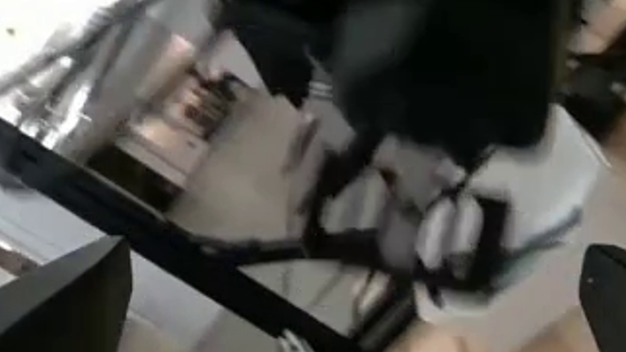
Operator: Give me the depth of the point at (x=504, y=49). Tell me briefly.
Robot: 148 millimetres or so.
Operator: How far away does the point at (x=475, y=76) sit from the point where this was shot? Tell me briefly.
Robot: Depth: 158 millimetres.
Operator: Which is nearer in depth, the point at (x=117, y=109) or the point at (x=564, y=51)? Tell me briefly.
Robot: Should be the point at (x=564, y=51).
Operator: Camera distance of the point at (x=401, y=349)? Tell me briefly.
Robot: Around 706 millimetres.
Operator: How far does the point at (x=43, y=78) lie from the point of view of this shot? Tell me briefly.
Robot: Approximately 4236 millimetres.
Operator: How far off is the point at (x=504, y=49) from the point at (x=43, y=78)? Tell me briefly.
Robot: About 4540 millimetres apart.
